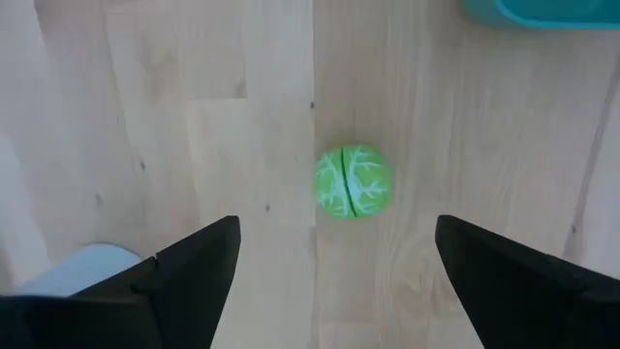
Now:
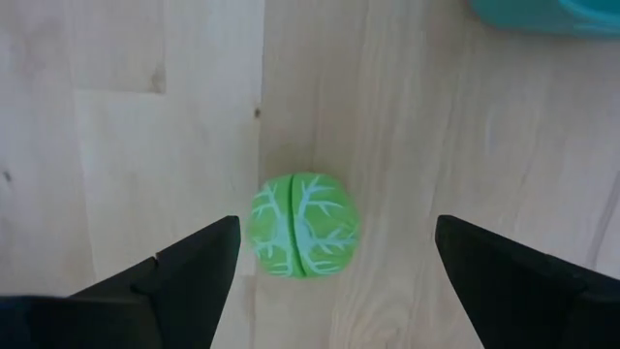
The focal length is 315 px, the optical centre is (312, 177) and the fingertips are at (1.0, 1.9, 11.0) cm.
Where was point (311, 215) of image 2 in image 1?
[358, 172]
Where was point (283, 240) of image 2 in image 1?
[340, 191]
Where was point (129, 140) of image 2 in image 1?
[223, 132]
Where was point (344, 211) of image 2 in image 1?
[380, 168]
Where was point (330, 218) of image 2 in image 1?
[372, 173]
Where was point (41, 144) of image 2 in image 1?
[164, 141]
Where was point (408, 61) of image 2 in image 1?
[419, 56]
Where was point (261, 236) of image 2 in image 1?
[324, 189]
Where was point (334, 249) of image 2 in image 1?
[376, 195]
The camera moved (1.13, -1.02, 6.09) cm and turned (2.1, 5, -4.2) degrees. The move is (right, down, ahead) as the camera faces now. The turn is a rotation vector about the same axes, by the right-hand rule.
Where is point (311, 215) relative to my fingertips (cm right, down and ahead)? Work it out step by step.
Same point in image 1: (358, 172)
Lens distortion: small
With the camera's turn undone = (358, 172) rotated by (-2.1, -5, 4.2) degrees = (330, 186)
Disparity in y = 186 - 215 = -29 px
Pixels from centre = 186 - 177 = 9 px
Depth = (focal length * move down - pixels from centre * move ahead) / disparity = (315 * (-1.02) - 9 * 6.09) / (-29) = (-321.3 - 54.81) / (-29) = -376.11 / (-29) = 13.0 cm
Right of the camera = (x - centre x) * depth / focal length = (311 - 312) * 13.0 / 315 = 0.0 cm
Down from the camera = (y - centre y) * depth / focal length = (215 - 177) * 13.0 / 315 = 1.6 cm
Offset = (right, down, depth) - fingertips = (0.0, 1.6, 13.0) - (1.0, 1.9, 11.0) = (-1.0, -0.3, 2.0) cm
Would the fingertips close on that exact spot? no
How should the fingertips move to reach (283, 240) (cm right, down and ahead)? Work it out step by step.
Same point in image 1: (340, 191)
Lens distortion: small
With the camera's turn undone = (340, 191) rotated by (-2.1, -5, 4.2) degrees = (311, 204)
Disparity in y = 204 - 240 = -36 px
Pixels from centre = 204 - 177 = 27 px
Depth = (focal length * move down - pixels from centre * move ahead) / disparity = (315 * (-1.02) - 27 * 6.09) / (-36) = (-321.3 - 164.43) / (-36) = -485.73 / (-36) = 13.5 cm
Right of the camera = (x - centre x) * depth / focal length = (283 - 312) * 13.5 / 315 = -1.2 cm
Down from the camera = (y - centre y) * depth / focal length = (240 - 177) * 13.5 / 315 = 2.7 cm
Offset = (right, down, depth) - fingertips = (-1.2, 2.7, 13.5) - (1.0, 1.9, 11.0) = (-2.2, 0.8, 2.5) cm
Would the fingertips close on that exact spot? no
